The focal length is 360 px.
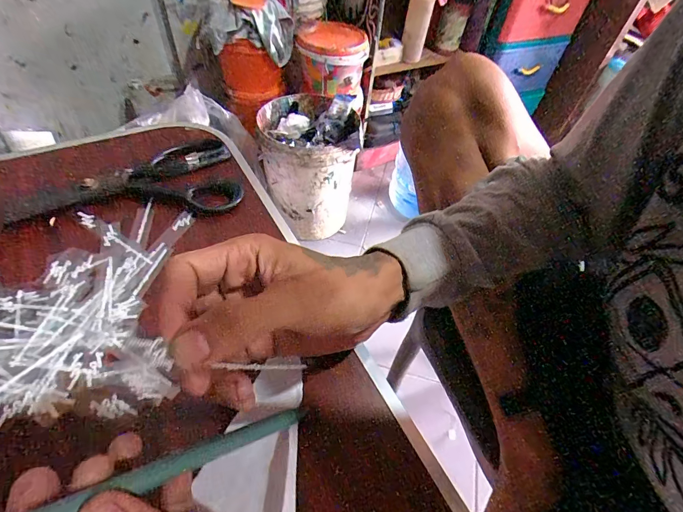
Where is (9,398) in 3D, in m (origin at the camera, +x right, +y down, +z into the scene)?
(-0.206, 0.089, 0.223)

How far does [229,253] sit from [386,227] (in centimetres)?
112.0

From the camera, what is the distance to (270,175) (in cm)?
105.0

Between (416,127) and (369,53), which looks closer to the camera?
(416,127)

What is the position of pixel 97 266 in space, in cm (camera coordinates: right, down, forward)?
(-19.6, 0.8, 28.9)

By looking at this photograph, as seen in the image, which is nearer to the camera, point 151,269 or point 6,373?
point 6,373

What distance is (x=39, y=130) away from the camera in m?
1.045

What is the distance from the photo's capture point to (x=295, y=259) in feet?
0.674

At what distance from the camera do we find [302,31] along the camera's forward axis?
1.055m

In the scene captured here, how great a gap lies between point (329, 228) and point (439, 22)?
719 millimetres

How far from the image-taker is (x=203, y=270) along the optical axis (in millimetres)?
191

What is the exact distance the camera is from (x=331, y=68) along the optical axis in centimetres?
102.0

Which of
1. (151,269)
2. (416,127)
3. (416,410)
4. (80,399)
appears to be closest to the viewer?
(80,399)

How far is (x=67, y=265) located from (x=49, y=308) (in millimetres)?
40

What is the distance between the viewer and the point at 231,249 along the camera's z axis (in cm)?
20.0

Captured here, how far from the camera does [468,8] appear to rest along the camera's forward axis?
1124mm

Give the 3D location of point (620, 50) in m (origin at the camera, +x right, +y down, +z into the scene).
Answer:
(0.982, -0.724, 1.264)

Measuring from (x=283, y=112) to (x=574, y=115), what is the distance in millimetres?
1150

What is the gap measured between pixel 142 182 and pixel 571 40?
4.877ft

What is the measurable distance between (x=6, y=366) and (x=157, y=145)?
266 millimetres

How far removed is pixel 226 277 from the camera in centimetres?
20.1

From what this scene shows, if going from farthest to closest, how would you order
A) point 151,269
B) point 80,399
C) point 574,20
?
point 574,20, point 151,269, point 80,399

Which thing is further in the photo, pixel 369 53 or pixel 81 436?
pixel 369 53
